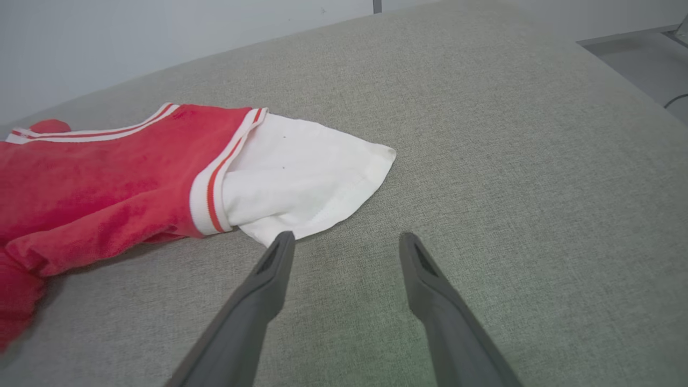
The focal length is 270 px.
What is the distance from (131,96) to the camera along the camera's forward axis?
0.307 m

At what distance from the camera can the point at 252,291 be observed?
74 millimetres

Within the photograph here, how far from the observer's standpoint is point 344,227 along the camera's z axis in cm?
17.2

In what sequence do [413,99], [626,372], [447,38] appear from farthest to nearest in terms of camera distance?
1. [447,38]
2. [413,99]
3. [626,372]

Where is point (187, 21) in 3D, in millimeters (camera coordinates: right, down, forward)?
(-290, -320, 483)

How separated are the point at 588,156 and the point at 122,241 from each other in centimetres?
31.9

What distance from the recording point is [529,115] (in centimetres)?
20.9

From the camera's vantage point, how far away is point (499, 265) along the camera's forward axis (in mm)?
150

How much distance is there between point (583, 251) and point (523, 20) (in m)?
0.303

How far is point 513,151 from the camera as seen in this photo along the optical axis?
19.0 cm

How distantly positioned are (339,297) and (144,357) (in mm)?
117

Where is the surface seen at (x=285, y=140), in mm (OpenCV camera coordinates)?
(-45, -41, 208)

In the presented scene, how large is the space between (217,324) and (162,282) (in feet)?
0.453

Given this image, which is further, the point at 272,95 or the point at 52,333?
the point at 272,95

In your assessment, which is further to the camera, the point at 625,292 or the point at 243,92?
the point at 243,92

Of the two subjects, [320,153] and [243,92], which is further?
[243,92]

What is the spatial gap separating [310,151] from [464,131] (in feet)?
0.391

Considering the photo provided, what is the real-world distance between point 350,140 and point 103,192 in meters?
0.183

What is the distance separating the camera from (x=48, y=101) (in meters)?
0.516

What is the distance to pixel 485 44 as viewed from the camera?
0.280 metres

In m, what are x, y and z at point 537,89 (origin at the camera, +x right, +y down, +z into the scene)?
(0.170, -0.091, 0.227)

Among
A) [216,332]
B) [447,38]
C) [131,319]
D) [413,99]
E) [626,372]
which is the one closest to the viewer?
[216,332]

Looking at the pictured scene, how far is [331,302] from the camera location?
15.1 centimetres
